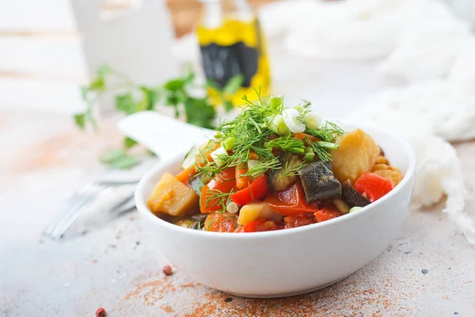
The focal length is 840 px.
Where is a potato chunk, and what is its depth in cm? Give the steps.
Location: (354, 156)
Opposite edges: (338, 180), (368, 135)
Apparent size = sqrt((368 - 338)^2 + (180 - 135)^2) = 54 px
Actual size ≈ 2.8 cm
Distance from the camera = focal length * actual size / apparent size = 840 * 2.8 / 54 = 43.6 cm
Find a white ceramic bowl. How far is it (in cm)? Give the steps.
Location: (285, 247)
Opposite edges: (169, 259), (406, 214)
Apparent size = sqrt((406 - 169)^2 + (259 - 214)^2) = 241 px
Actual size ≈ 11.6 cm
Distance from the camera = focal length * actual size / apparent size = 840 * 11.6 / 241 = 40.4 cm
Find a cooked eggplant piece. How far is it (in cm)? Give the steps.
Location: (319, 182)
Opposite edges: (306, 166), (332, 199)
Apparent size = sqrt((332 - 306)^2 + (199 - 166)^2) = 42 px
Actual size ≈ 2.1 cm
Distance from the camera = focal length * actual size / apparent size = 840 * 2.1 / 42 = 42.0 cm
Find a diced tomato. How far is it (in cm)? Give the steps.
Location: (290, 201)
Opposite edges: (264, 200), (317, 208)
Apparent size = sqrt((317 - 264)^2 + (208 - 200)^2) = 54 px
Actual size ≈ 2.7 cm
Distance from the camera = focal length * actual size / apparent size = 840 * 2.7 / 54 = 42.0 cm
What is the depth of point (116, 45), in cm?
81.6
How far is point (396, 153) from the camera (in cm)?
47.6
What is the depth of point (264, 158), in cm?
42.8
